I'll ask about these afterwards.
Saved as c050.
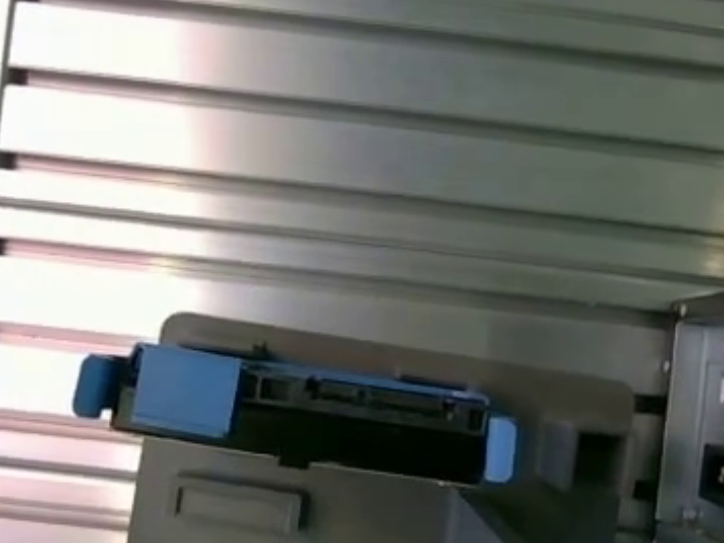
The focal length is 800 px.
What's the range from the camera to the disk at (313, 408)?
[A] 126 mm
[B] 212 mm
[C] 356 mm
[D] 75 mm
B
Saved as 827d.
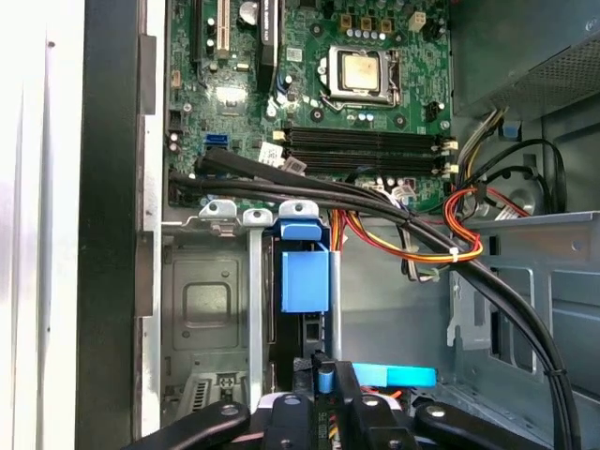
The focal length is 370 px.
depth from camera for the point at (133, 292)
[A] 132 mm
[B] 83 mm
A
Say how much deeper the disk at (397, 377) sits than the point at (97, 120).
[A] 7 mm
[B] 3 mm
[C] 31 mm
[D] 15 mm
C
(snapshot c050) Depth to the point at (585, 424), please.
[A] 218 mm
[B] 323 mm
B
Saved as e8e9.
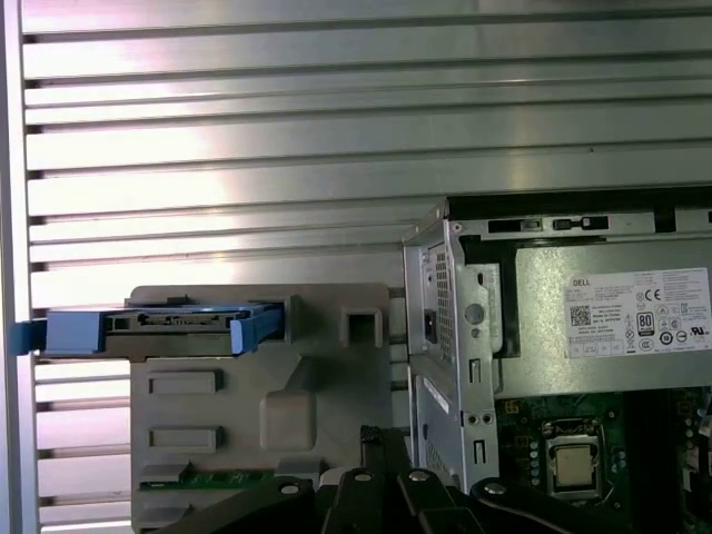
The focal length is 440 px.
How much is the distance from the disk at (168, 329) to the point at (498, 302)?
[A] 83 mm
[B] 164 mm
B
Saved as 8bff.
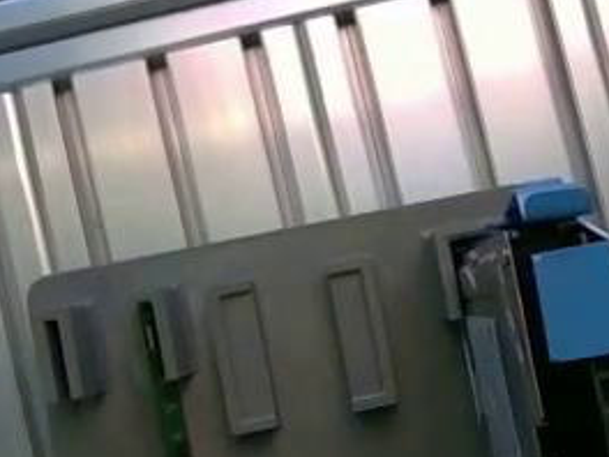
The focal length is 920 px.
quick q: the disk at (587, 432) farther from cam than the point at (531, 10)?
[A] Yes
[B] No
B
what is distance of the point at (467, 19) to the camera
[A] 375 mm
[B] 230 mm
A
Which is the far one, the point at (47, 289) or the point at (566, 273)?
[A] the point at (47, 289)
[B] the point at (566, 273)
A
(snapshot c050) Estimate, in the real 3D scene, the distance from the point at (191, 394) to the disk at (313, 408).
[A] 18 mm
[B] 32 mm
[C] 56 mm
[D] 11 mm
B
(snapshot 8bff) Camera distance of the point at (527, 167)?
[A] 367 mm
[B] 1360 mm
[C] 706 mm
A
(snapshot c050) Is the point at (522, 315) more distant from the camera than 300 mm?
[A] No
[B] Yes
B
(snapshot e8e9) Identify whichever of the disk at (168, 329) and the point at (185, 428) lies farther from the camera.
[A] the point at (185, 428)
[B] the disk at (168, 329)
A
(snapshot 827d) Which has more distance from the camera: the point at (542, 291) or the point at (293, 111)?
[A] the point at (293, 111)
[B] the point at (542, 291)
A
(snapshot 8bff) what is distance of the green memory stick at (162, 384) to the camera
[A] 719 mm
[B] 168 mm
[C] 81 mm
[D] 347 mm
D
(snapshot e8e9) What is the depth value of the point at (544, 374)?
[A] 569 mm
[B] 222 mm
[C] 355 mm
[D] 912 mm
B
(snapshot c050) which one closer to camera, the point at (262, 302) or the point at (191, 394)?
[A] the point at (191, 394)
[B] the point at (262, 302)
A
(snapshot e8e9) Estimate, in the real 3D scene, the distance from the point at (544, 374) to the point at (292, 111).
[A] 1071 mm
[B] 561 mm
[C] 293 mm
C
